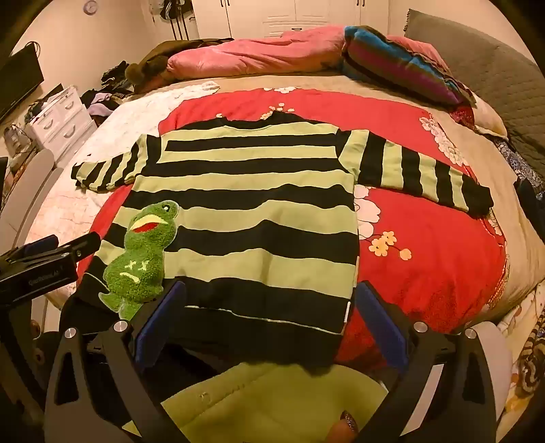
From the surface at column 409, row 300, how far is the surface at column 193, row 192?
About 38 centimeters.
From the surface at column 227, row 329, how far is the surface at column 343, row 274?
About 15 centimeters.
From the surface at column 138, row 140, how far is the surface at column 388, row 260?
About 61 centimeters.
does the surface at column 227, row 329 exceed 10 centimeters in distance from the camera
Write 1 for yes and 0 for no.
1
Quick one: depth of the surface at column 205, row 205?
About 34 centimeters.
What's the depth to the surface at column 138, row 140?
About 44 centimeters.
Where along the depth axis is the surface at column 193, row 192, counting from the camera?
About 35 centimeters.
Which of these is closer to the viewer: the surface at column 409, row 300 or the surface at column 388, row 260?
The surface at column 409, row 300.
